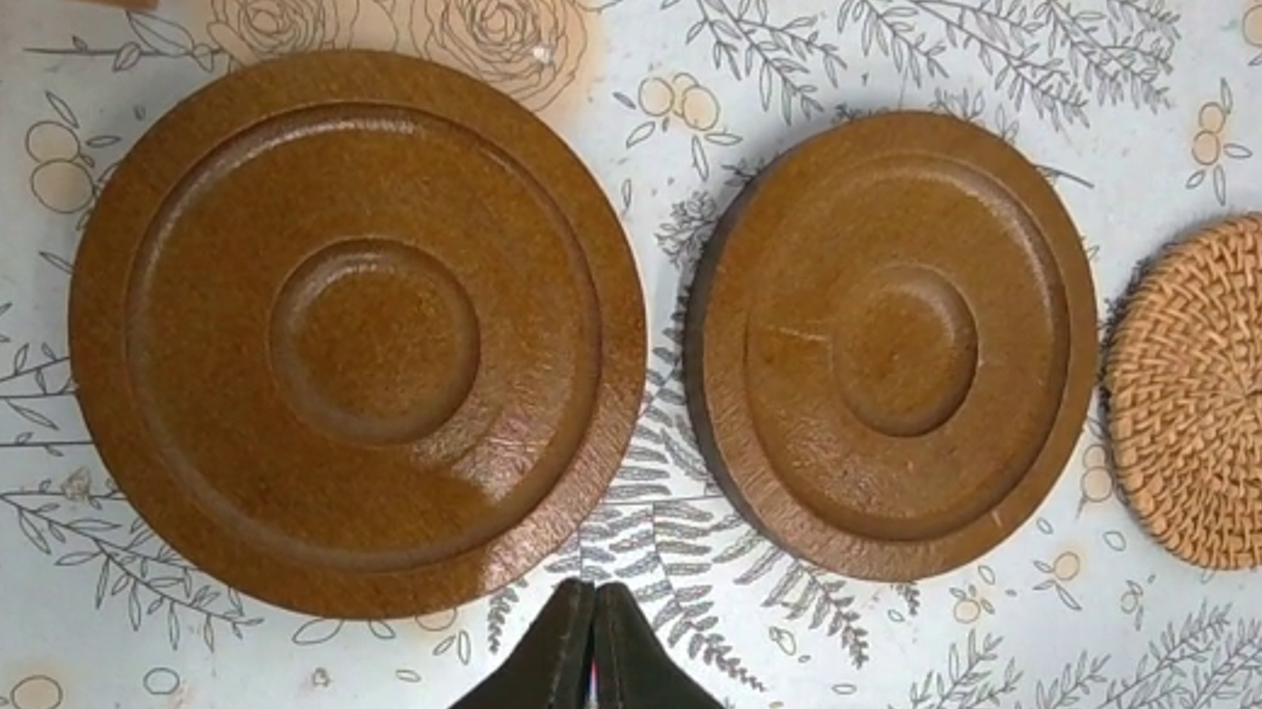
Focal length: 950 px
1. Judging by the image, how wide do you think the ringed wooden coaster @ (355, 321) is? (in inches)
4.2 in
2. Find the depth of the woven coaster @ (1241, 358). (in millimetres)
260 mm
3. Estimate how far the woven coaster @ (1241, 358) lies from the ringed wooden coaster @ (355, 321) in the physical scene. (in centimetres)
23.8 cm
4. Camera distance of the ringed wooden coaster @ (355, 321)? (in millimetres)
184 mm
